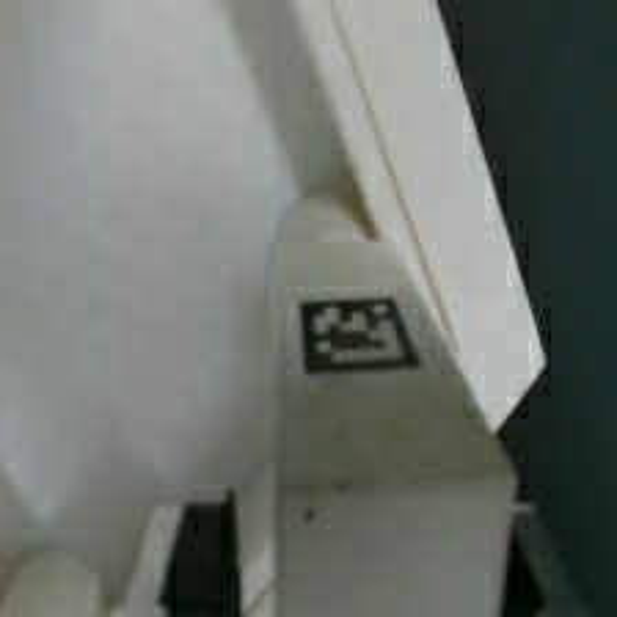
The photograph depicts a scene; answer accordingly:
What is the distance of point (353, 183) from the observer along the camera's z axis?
0.447 feet

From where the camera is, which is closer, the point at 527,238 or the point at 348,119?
the point at 348,119

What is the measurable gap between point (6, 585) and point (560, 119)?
0.207 meters

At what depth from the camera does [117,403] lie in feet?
0.461

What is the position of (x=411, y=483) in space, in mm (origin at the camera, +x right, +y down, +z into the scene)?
(14, 14, 62)

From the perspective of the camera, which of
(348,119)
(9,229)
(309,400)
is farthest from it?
(9,229)

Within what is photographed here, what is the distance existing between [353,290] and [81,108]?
8.7 centimetres

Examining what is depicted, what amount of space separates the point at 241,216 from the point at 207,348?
0.088ft

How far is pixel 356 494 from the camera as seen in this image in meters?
0.062

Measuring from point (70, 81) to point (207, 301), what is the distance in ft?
0.168

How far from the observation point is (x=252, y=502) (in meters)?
0.147

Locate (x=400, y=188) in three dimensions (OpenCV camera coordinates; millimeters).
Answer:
(22, -17, 111)

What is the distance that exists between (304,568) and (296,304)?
0.035 m

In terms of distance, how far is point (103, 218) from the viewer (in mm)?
129

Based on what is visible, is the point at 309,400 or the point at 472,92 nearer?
the point at 309,400

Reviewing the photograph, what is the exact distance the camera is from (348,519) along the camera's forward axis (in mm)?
63

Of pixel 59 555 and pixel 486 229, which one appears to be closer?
pixel 486 229

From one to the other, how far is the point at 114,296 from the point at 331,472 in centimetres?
9.6

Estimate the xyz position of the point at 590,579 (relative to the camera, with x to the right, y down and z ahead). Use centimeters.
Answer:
(12.0, 6.7, 18.7)

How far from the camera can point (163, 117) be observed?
0.126m

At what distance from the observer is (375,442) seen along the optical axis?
0.067 metres

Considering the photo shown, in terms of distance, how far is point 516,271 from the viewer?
0.120 metres

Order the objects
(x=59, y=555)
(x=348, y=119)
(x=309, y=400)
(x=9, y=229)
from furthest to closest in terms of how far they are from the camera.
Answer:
1. (x=59, y=555)
2. (x=9, y=229)
3. (x=348, y=119)
4. (x=309, y=400)
